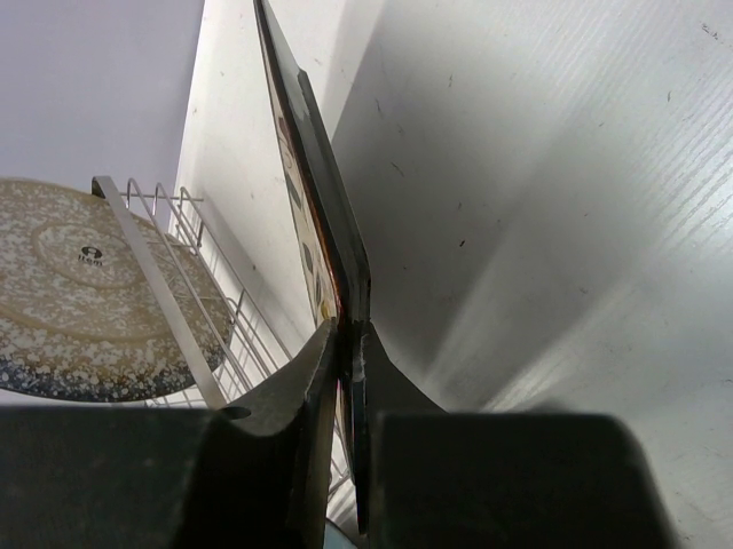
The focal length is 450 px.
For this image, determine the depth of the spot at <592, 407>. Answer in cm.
about 22.1 centimeters
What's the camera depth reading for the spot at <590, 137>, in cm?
about 20.2 centimeters
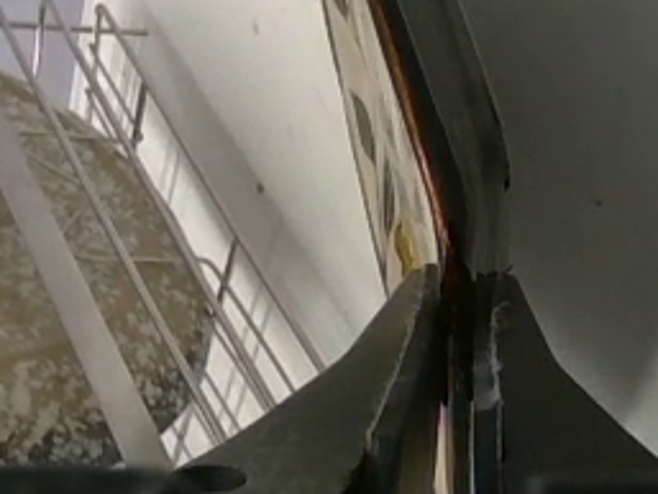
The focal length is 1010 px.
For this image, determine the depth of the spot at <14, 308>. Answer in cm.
about 38.5 centimeters
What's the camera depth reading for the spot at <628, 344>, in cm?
about 28.8 centimeters
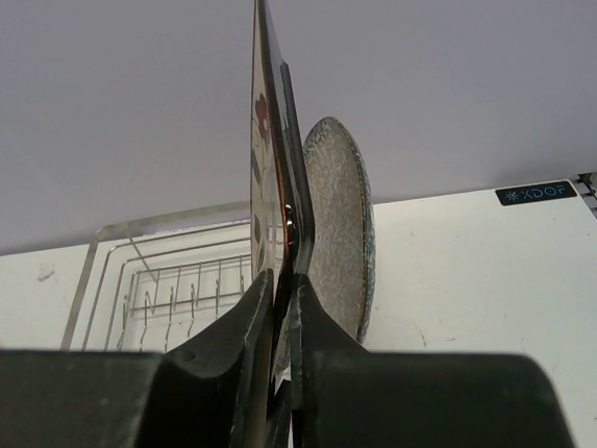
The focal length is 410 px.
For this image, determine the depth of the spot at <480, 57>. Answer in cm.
about 47.7 centimeters
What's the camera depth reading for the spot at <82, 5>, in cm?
about 41.2 centimeters
